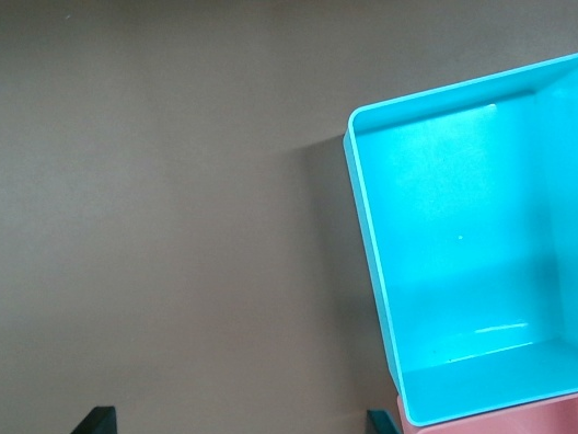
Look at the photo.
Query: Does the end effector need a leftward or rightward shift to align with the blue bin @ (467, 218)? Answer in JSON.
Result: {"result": "right"}
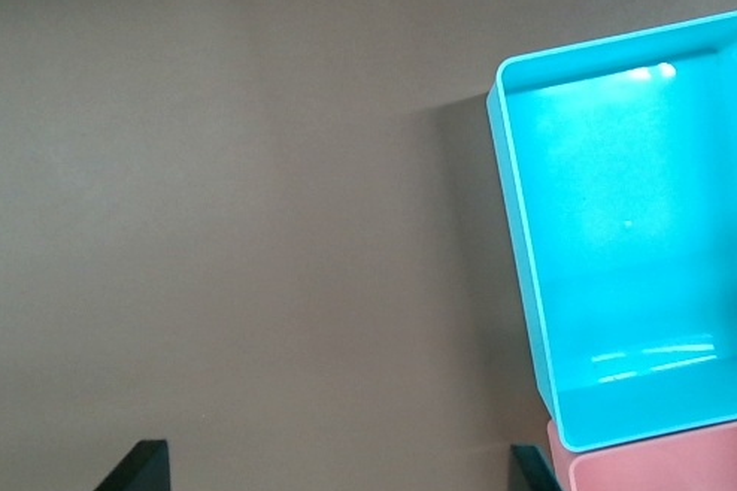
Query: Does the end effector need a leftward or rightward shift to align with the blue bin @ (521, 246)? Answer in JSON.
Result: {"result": "right"}
